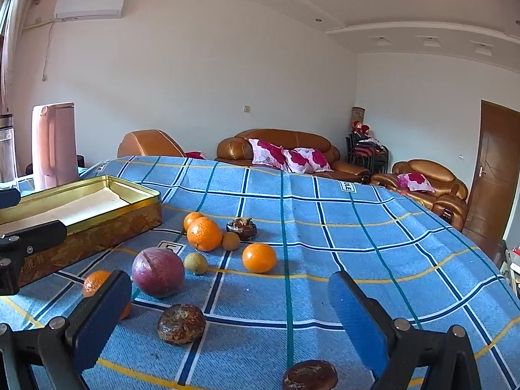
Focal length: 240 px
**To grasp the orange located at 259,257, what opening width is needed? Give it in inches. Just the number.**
1.6

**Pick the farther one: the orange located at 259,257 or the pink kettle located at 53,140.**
pink kettle

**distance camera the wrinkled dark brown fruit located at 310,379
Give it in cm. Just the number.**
11.6

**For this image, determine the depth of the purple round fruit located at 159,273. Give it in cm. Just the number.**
20.2

